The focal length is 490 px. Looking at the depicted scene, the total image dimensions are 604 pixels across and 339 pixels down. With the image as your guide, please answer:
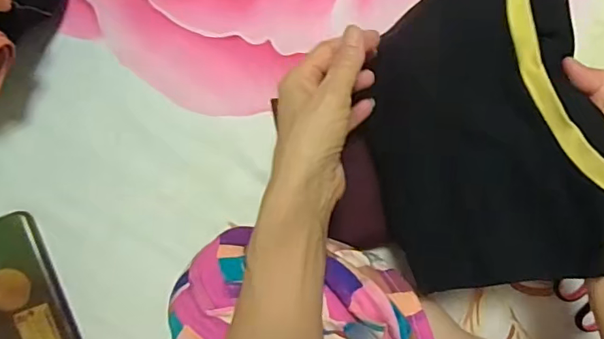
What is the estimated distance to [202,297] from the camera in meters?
0.368

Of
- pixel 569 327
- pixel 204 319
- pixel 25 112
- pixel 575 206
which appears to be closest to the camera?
pixel 575 206

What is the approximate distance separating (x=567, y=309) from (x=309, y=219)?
28.0cm

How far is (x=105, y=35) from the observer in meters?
0.490

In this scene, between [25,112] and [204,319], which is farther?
[25,112]

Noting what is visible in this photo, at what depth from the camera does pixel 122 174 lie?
1.560 feet

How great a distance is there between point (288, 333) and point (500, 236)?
6.26 inches

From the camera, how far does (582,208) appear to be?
28.8cm

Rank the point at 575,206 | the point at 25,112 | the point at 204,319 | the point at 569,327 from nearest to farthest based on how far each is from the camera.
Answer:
the point at 575,206
the point at 204,319
the point at 569,327
the point at 25,112

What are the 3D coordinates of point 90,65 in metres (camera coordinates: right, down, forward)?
(-0.182, -0.091, 0.489)

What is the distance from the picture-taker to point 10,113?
494mm

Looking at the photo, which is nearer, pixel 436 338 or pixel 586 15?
pixel 436 338

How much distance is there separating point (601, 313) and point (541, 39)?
184 mm

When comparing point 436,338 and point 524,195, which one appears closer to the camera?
point 524,195

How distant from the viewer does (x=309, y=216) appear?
318 millimetres

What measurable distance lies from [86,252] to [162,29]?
21.1 centimetres

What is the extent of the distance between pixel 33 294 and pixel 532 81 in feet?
1.489

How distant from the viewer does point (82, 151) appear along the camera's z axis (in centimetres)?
48.4

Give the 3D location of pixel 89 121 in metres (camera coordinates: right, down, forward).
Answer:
(-0.183, -0.040, 0.485)

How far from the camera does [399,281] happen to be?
0.398 meters

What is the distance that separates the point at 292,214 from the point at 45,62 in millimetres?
313

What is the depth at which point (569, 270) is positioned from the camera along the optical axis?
0.293 metres

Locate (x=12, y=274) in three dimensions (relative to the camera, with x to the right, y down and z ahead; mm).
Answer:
(-248, 95, 478)
